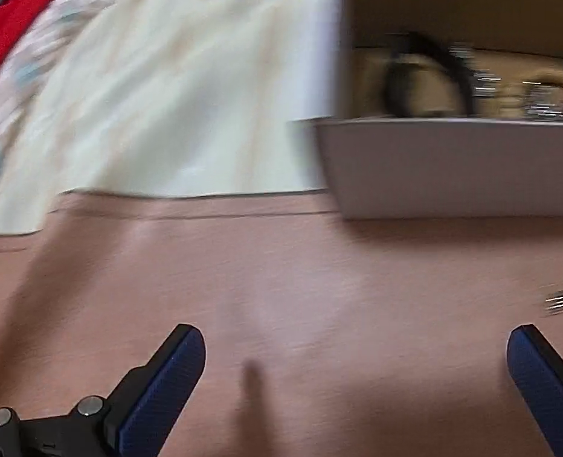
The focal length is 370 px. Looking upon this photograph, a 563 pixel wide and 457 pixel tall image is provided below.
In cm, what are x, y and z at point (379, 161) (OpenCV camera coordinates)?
(3.2, -2.2, 11.6)

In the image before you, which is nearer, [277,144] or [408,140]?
[408,140]

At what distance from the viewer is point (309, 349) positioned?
0.145m

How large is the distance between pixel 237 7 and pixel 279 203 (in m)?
0.173

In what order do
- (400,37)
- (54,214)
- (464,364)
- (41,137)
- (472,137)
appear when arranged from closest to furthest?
1. (472,137)
2. (464,364)
3. (400,37)
4. (54,214)
5. (41,137)

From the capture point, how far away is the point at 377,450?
0.123m

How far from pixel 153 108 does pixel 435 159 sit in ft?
0.545

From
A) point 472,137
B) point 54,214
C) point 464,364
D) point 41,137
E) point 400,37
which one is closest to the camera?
point 472,137

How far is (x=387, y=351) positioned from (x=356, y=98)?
0.417 ft

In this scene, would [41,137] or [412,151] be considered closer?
[412,151]

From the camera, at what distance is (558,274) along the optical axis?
0.419 ft

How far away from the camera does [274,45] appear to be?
214 millimetres

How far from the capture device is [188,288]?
16.8cm

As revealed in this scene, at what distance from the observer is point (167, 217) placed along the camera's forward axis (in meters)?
0.185

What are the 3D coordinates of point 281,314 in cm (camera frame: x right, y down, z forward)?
(-0.1, 3.6, 15.4)

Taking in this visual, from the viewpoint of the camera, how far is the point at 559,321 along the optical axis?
0.121 meters

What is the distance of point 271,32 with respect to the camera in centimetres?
21.9

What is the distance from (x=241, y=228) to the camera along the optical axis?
17.3 cm

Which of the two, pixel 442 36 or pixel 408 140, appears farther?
pixel 442 36

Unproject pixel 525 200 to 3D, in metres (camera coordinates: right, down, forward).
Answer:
(0.099, -0.011, 0.128)

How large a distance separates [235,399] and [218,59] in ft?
0.627

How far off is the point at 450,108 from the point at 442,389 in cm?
13.7

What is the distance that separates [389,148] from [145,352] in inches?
5.46
